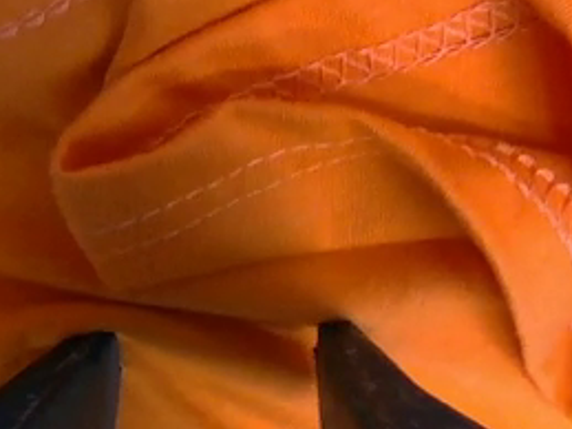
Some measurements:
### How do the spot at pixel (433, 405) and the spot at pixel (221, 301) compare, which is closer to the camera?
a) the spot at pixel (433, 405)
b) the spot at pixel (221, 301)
a

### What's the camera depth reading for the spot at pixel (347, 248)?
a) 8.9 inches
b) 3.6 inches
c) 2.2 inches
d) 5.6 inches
d

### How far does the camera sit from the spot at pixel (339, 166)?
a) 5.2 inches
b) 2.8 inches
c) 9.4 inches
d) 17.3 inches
a

